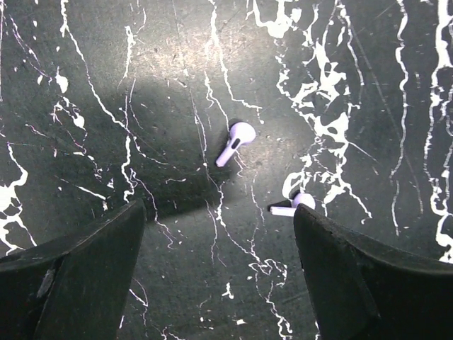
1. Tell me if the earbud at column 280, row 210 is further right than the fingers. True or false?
true
